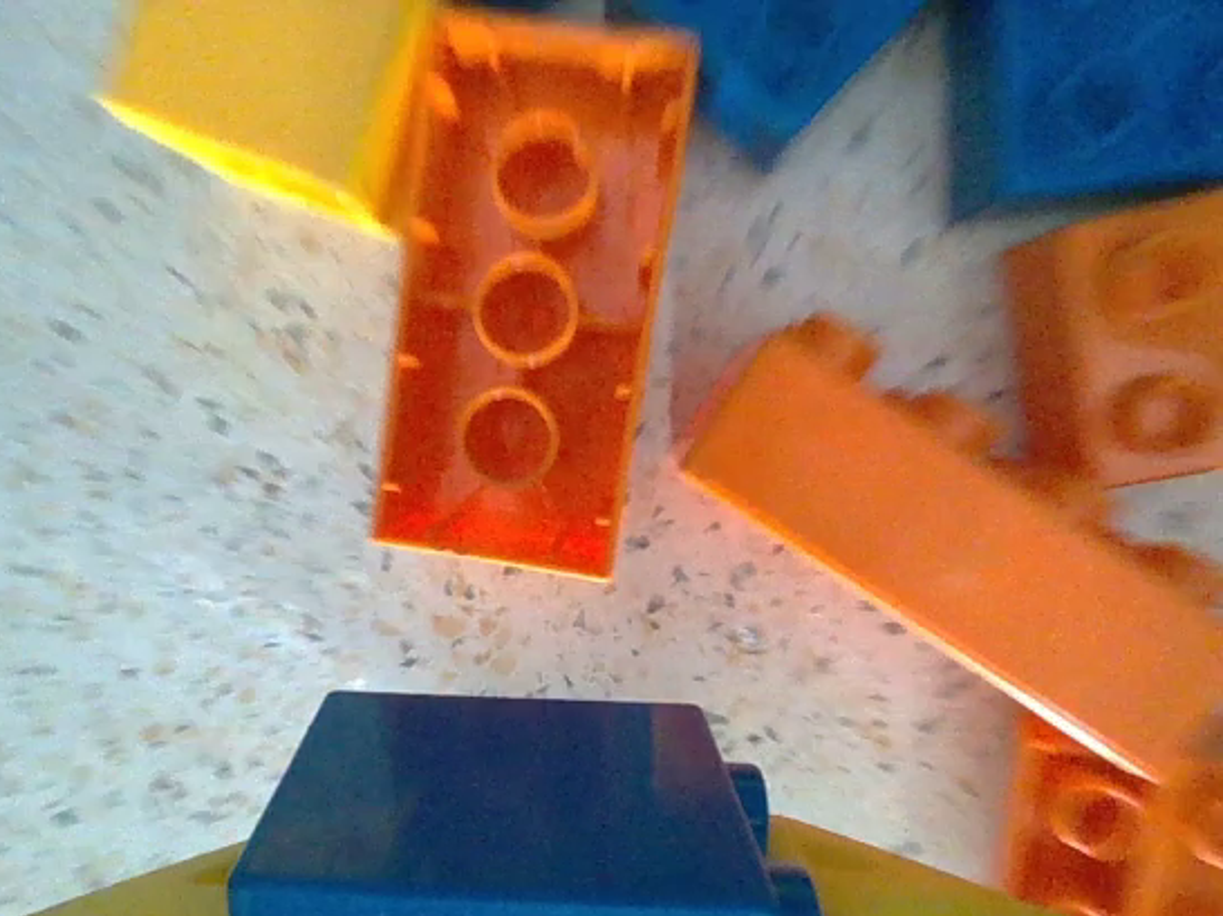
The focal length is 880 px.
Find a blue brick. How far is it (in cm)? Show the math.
Pixel: (478, 885)
Endpoints: (229, 883), (807, 883)
Size in the image = 807 - 229 = 578 px
Actual size ~ 4.6 cm
Depth = focal length * actual size / size in the image = 880 * 4.6 / 578 = 7.0 cm
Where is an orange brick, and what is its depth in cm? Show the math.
Pixel: (1116, 296)
Endpoints: (1112, 216), (1146, 480)
Size in the image = sqrt((1146 - 1112)**2 + (480 - 216)**2) = 266 px
Actual size ~ 3.1 cm
Depth = focal length * actual size / size in the image = 880 * 3.1 / 266 = 10.3 cm
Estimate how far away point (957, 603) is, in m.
0.10
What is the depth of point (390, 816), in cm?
7.3
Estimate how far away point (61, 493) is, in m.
0.14
